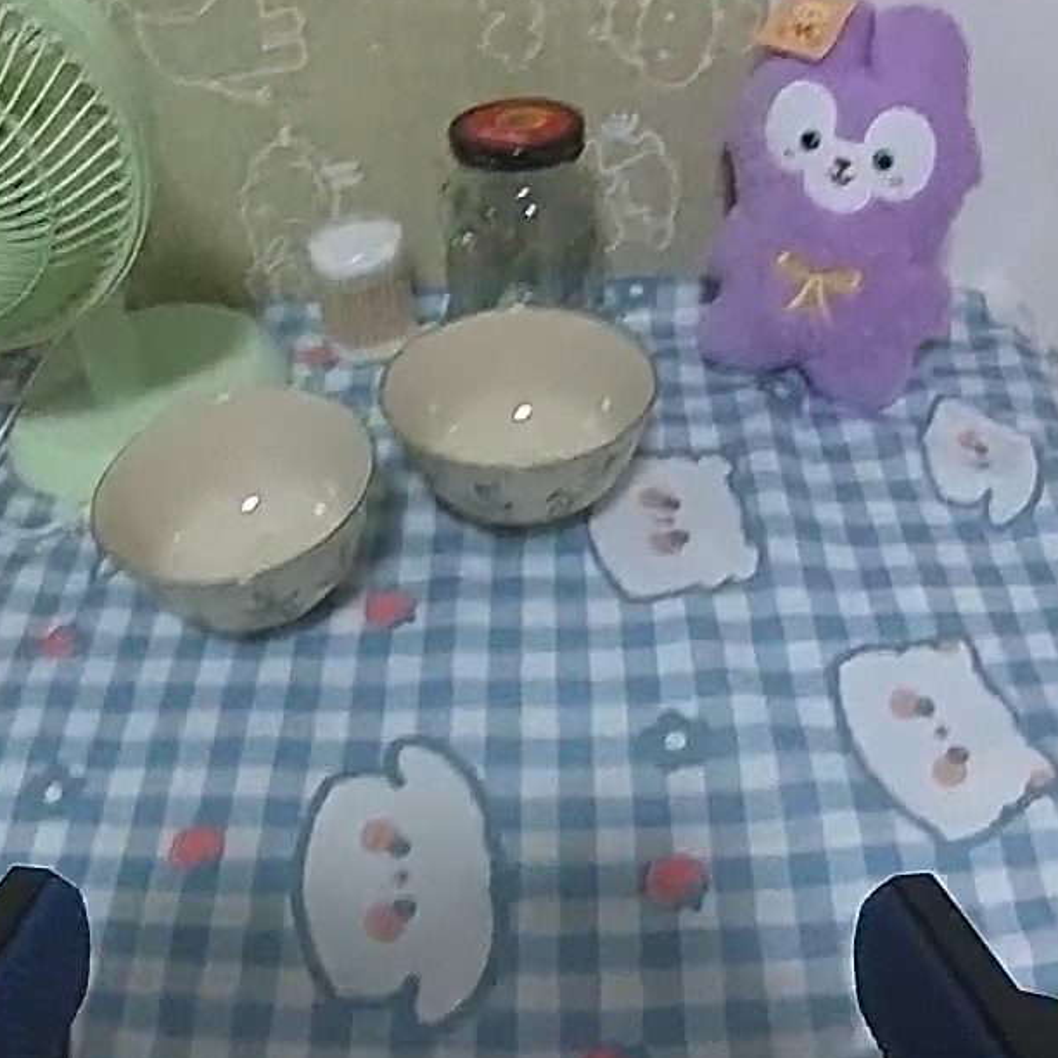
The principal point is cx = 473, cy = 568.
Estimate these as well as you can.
1. What is the 3D position of the purple plush toy relative to the camera, given as x, y, z in cm with axes x right, y down, z forward?
(19.9, -22.7, 49.1)
